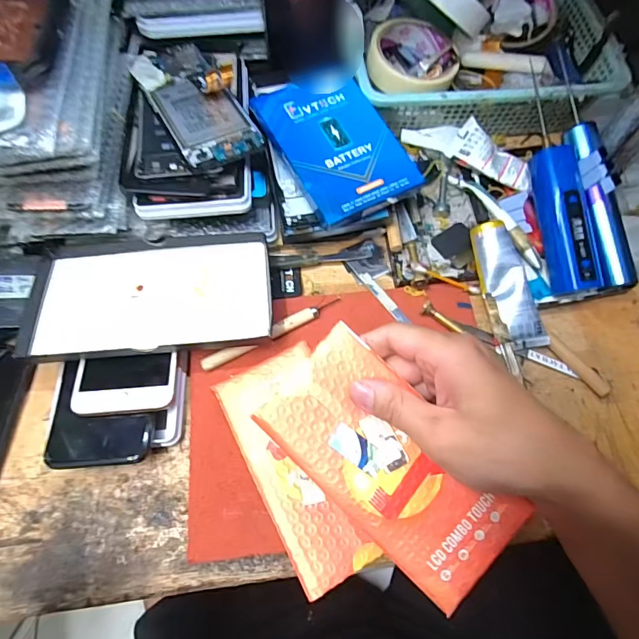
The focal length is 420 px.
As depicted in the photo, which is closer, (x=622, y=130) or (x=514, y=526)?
(x=514, y=526)

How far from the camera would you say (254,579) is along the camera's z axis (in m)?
0.297

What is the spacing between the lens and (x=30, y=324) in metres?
0.337

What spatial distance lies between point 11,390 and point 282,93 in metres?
0.351

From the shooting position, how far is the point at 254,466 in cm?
31.7

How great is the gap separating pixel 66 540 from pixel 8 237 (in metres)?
0.256

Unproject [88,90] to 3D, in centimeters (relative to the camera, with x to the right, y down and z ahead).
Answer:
(-17.4, -17.3, 31.3)

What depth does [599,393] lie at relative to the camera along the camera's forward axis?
0.347 m

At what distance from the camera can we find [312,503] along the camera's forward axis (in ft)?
1.000

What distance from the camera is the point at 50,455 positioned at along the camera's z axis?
309 mm

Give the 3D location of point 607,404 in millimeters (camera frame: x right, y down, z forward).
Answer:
(241, 71, 347)

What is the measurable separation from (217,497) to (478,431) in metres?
0.203

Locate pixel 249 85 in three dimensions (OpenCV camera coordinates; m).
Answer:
(-0.070, -0.234, 0.415)

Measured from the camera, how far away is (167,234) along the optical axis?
0.388 m

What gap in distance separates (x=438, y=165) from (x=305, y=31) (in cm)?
17.6

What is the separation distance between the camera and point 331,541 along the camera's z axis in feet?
0.966

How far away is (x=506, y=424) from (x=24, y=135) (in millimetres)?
343

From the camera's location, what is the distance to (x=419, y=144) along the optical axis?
0.431 meters

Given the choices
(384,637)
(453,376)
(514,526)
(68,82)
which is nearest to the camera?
(453,376)

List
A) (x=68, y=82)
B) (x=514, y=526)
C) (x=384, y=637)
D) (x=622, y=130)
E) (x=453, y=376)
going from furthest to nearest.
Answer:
(x=384, y=637) → (x=622, y=130) → (x=68, y=82) → (x=514, y=526) → (x=453, y=376)

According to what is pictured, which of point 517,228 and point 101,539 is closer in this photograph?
point 101,539

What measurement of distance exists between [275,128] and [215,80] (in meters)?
0.061

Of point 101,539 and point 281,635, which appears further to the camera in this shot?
point 281,635
